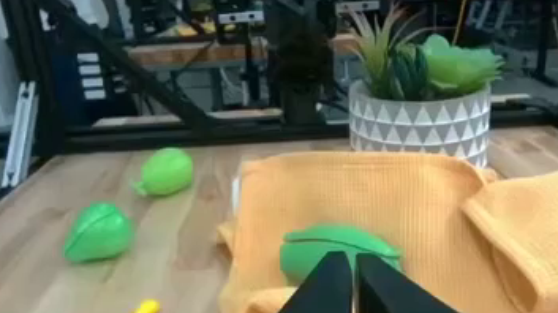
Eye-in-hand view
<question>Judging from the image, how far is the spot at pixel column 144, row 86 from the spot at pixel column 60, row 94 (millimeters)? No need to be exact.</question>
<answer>119 mm</answer>
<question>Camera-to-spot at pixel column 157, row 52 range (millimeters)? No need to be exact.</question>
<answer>1693 mm</answer>
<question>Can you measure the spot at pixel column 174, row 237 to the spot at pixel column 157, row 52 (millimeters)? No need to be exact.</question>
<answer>1294 mm</answer>
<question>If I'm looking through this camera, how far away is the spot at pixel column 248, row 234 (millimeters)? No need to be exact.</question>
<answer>431 mm</answer>
